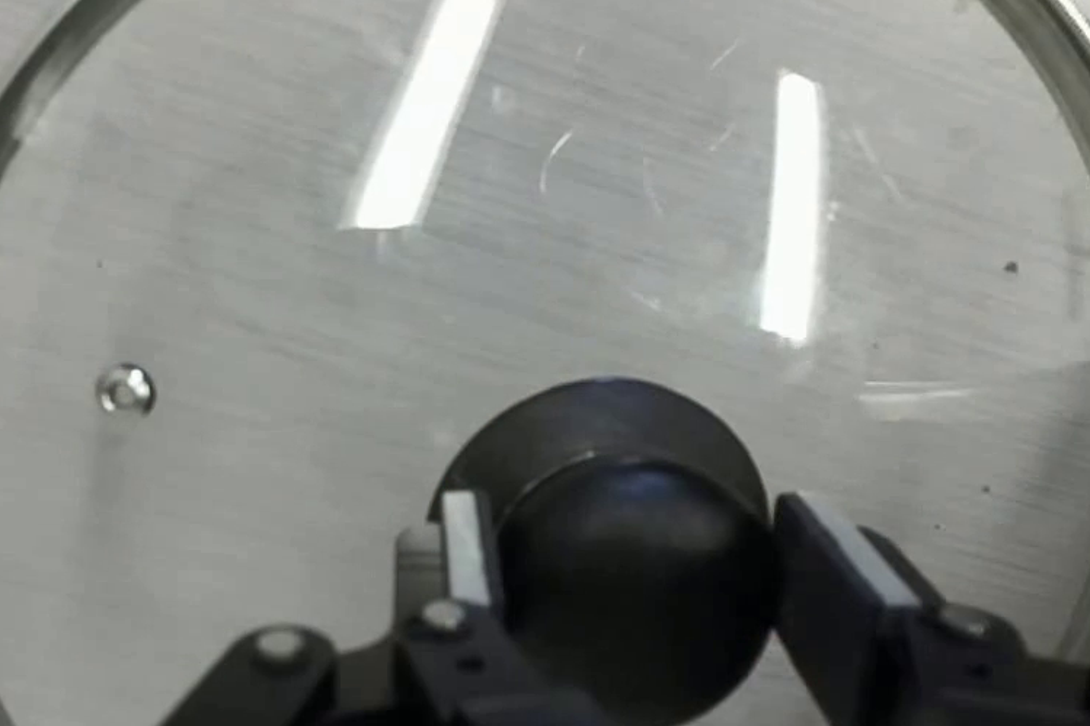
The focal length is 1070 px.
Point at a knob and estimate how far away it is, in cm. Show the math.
Position in the image: (645, 624)
Edges: (553, 387), (707, 712)
Apparent size = √((707 - 553)² + (712 - 387)²) = 360 px
Real size ≈ 5.6 cm
Depth = focal length × real size / apparent size = 1070 × 5.6 / 360 = 16.6 cm
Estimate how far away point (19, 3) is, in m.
0.286
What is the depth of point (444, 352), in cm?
32.4
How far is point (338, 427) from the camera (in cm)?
33.0
